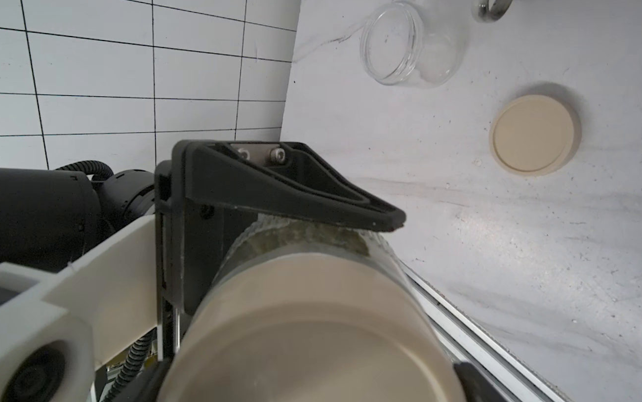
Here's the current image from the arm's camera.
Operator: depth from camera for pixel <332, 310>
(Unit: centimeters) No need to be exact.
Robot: approximately 7 centimeters
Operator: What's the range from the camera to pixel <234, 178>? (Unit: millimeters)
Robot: approximately 127 millimeters
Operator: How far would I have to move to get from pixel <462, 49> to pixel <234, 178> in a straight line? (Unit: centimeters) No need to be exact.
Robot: approximately 39 centimeters
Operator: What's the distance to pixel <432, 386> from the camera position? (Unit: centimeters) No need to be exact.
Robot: approximately 8 centimeters
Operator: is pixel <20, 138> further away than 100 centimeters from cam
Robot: no
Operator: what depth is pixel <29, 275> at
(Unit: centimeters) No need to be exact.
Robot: approximately 11 centimeters
